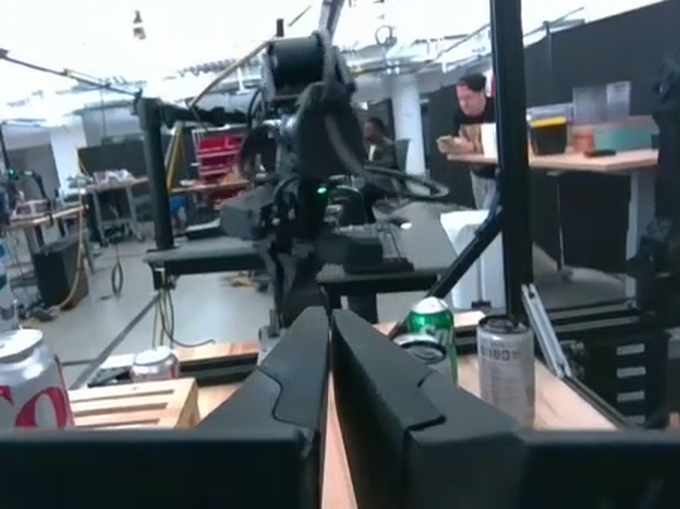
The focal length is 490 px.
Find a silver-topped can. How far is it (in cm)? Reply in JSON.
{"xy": [505, 337], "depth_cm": 51.0}
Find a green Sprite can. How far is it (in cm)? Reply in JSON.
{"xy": [432, 315], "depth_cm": 69.0}
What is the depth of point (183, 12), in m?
4.659
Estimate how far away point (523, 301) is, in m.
0.773
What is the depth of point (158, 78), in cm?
491.6
